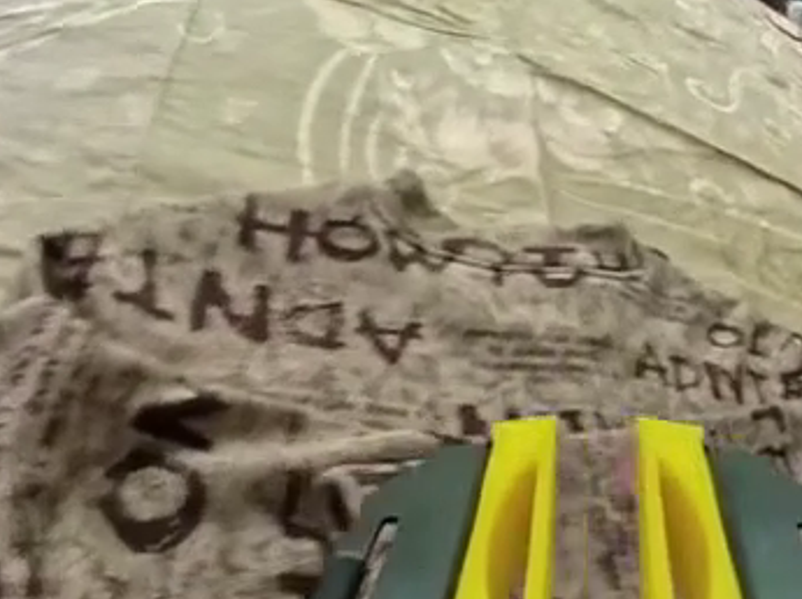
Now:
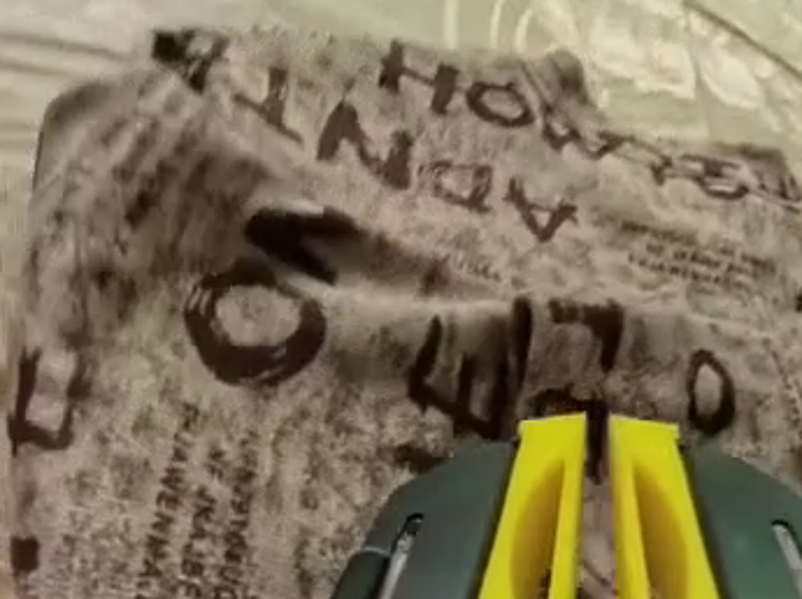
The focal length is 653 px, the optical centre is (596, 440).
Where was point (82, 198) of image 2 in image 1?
[7, 433]
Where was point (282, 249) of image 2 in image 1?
[166, 431]
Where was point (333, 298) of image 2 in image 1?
[211, 464]
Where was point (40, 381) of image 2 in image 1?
[4, 587]
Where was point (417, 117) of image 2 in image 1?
[273, 268]
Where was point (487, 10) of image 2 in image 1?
[337, 129]
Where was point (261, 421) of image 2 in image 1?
[169, 579]
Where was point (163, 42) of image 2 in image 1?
[48, 246]
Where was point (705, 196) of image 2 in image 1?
[543, 287]
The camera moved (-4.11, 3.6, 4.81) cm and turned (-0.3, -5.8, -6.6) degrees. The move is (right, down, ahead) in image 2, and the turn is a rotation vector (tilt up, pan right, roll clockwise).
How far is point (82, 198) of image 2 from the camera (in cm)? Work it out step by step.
Match in image 1: (7, 433)
Lens distortion: too large to triangulate
Depth ≈ 12.8 cm
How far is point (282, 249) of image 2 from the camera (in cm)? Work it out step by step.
Match in image 1: (166, 431)
Lens distortion: too large to triangulate
Depth ≈ 17.9 cm
